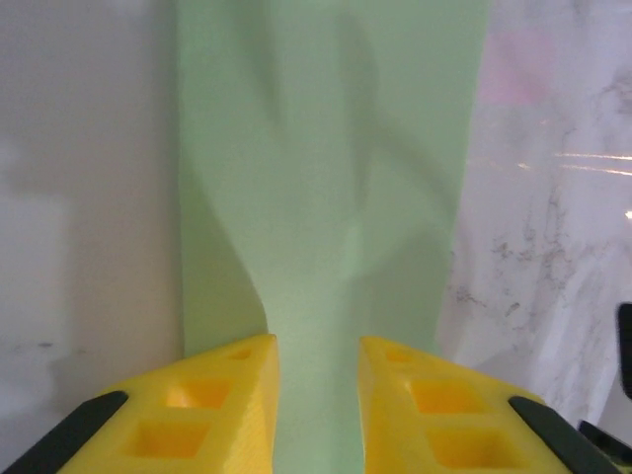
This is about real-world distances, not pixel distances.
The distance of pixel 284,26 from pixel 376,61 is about 2.8 cm.
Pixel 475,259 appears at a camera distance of 15.4 cm.
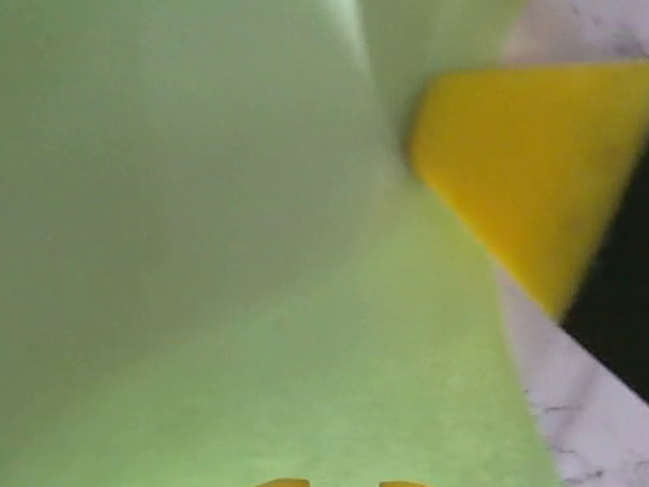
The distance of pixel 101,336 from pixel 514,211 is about 5.9 cm.
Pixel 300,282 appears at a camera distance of 10.9 cm.
